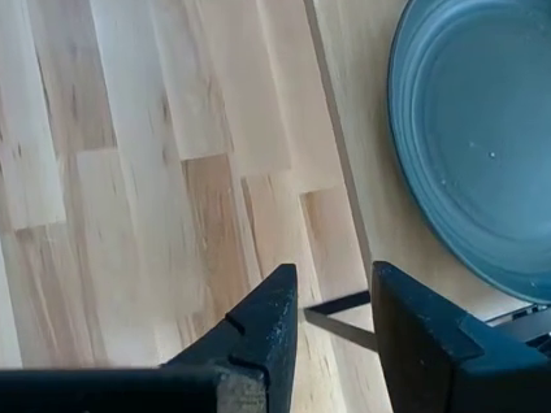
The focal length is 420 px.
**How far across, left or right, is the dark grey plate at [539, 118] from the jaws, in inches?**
It's 5.0 in to the right.

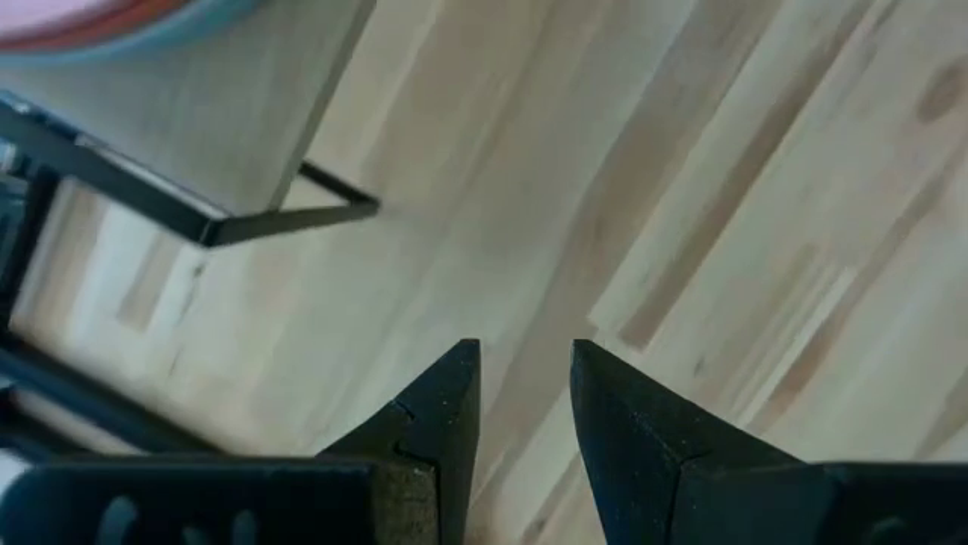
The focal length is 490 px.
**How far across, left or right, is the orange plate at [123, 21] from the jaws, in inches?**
It's 4.1 in to the left.

